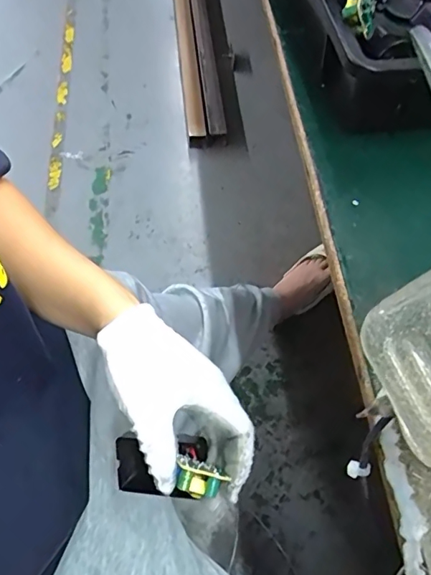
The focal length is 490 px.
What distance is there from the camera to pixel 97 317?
361mm

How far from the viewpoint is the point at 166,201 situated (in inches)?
51.02

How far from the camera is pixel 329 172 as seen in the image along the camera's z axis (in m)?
0.405

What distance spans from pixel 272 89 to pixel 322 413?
3.266ft

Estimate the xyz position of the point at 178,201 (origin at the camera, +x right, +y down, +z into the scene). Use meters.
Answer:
(-0.098, -0.229, 1.302)

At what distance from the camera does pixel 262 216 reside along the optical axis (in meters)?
1.229

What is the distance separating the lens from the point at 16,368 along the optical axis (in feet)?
1.189

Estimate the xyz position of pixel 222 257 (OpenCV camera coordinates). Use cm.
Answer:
(1.9, -7.7, 127.4)

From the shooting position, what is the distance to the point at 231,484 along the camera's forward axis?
0.322 m

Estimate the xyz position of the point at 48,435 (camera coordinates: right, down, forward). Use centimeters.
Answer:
(-13.2, 11.7, 39.5)

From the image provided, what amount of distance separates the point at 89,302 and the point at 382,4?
1.144ft

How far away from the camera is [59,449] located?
0.402m

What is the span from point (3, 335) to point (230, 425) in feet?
0.551

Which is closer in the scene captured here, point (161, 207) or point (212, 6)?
point (161, 207)

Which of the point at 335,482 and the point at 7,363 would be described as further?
the point at 335,482

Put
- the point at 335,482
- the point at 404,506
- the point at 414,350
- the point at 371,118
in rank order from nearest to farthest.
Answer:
the point at 414,350
the point at 404,506
the point at 371,118
the point at 335,482

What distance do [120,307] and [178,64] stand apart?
4.622 feet

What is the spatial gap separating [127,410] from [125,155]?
1140mm

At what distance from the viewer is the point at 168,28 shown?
1686 mm

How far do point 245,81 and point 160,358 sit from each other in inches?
58.38

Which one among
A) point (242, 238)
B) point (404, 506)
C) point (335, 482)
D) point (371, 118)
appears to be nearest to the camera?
point (404, 506)

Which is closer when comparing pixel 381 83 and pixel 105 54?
pixel 381 83

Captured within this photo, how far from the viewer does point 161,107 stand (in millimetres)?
1462
